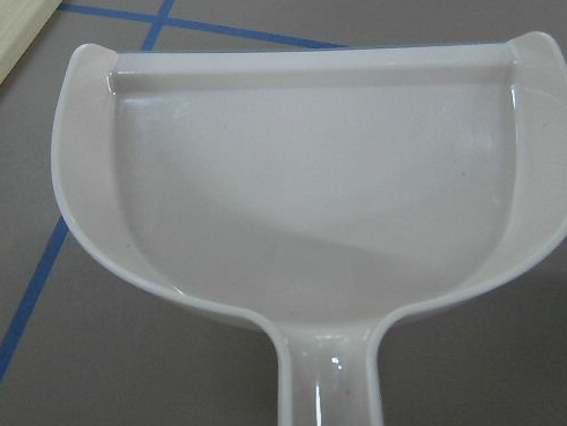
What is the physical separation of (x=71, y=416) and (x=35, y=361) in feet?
0.141

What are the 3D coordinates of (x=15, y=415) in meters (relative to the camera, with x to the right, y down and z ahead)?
(-0.158, 0.120, 0.319)

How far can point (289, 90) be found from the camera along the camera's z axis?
252 mm

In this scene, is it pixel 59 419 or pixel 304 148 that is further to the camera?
pixel 59 419

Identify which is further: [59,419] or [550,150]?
[59,419]

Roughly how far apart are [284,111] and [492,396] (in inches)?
8.56

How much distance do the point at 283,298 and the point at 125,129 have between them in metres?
0.107

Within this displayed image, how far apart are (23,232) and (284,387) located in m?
0.302

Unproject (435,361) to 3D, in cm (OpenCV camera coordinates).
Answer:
(9.6, 9.4, 33.6)

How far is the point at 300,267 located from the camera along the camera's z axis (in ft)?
0.731

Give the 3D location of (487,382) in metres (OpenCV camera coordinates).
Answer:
(0.126, 0.105, 0.329)

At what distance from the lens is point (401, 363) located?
33.5 cm

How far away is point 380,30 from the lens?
0.488 metres

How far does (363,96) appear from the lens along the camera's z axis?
251 millimetres

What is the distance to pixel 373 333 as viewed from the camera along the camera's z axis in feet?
0.490

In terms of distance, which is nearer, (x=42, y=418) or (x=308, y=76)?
(x=308, y=76)

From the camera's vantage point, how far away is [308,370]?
14.9 cm

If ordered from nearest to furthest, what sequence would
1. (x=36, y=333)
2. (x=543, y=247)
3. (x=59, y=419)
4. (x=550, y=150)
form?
(x=543, y=247) < (x=550, y=150) < (x=59, y=419) < (x=36, y=333)

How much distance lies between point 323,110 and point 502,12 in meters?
0.344

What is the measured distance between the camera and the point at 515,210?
0.223 m

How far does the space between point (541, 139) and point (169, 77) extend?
0.547 ft

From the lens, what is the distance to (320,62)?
0.248m

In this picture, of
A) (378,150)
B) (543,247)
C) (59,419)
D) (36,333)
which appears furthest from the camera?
(36,333)
